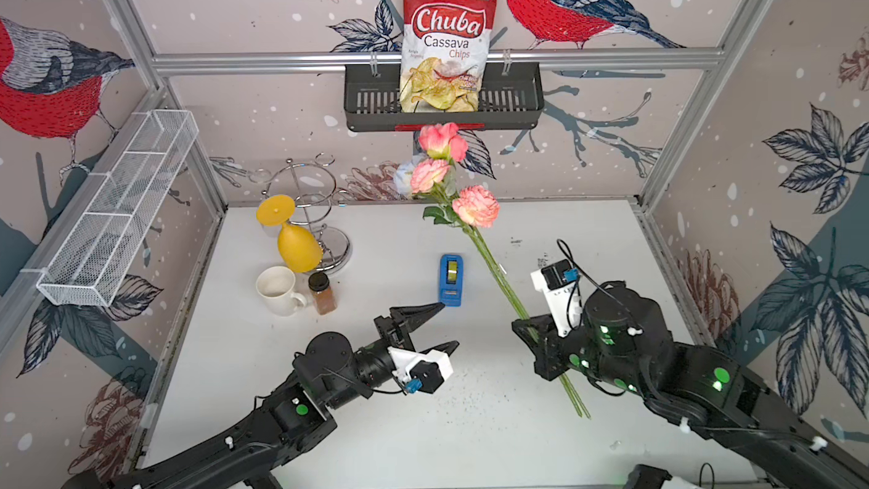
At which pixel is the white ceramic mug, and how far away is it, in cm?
(276, 285), 99.1 cm
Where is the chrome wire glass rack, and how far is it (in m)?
(310, 181), 1.225 m
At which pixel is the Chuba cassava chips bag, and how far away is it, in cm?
(444, 53), 86.3 cm
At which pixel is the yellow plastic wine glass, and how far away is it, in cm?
(298, 249), 92.1 cm
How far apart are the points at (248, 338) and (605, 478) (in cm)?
75.7
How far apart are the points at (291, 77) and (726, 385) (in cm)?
96.1
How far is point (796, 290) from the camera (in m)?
0.78
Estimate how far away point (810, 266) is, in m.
0.75
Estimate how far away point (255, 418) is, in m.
0.55
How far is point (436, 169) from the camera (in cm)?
71.3
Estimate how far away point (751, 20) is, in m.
0.87
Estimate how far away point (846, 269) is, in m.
0.69
